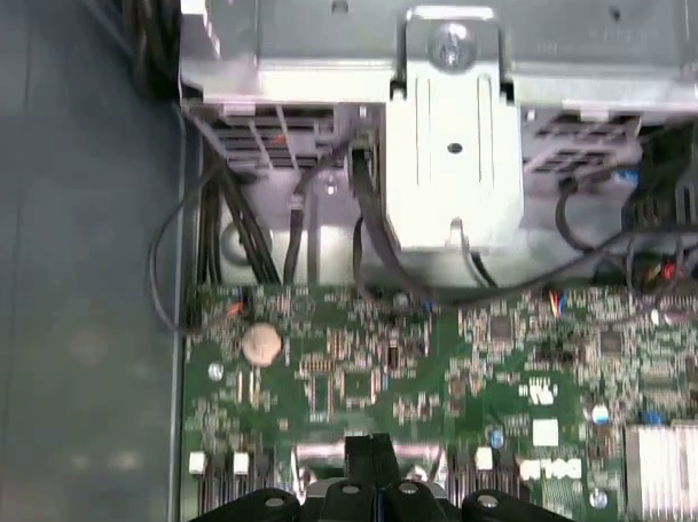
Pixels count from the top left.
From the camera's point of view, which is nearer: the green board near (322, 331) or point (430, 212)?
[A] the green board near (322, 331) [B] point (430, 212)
B
